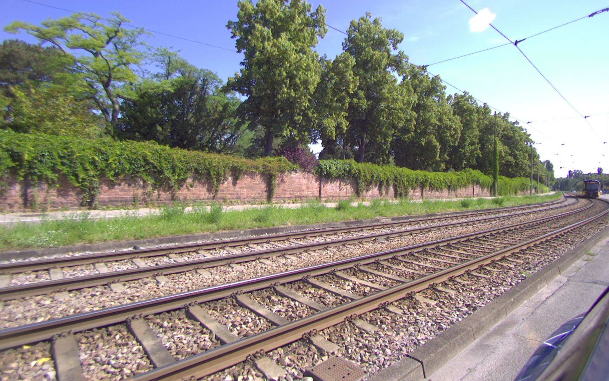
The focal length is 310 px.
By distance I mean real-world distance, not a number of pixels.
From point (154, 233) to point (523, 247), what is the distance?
29.6ft

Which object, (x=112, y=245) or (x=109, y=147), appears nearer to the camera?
(x=112, y=245)

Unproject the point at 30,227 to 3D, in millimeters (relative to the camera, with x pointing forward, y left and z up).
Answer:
(6849, 5875, -857)

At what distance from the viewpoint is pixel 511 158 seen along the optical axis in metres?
52.3

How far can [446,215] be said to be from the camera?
49.1ft

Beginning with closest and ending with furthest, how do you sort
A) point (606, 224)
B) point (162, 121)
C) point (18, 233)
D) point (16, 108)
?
point (18, 233), point (16, 108), point (606, 224), point (162, 121)

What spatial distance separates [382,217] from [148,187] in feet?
33.2

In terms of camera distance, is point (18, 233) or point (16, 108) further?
point (16, 108)

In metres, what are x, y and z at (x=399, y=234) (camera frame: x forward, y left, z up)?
(9.70, -3.07, -1.42)

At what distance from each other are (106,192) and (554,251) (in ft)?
48.4

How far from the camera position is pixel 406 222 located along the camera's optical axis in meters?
12.8

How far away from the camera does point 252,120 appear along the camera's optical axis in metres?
22.2

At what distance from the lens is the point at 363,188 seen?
967 inches

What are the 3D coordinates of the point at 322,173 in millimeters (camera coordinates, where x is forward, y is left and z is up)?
(21036, -1492, 831)

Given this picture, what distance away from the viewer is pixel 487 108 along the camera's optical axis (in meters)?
54.5

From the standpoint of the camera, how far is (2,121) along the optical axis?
11254mm

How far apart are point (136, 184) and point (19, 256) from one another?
799cm

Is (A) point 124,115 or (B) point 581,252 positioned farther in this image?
(A) point 124,115

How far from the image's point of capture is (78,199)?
11996 millimetres

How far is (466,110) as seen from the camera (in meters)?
46.2

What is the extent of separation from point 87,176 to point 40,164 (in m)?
1.52

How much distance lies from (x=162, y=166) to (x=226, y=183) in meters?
3.41

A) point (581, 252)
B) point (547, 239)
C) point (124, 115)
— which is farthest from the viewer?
point (124, 115)
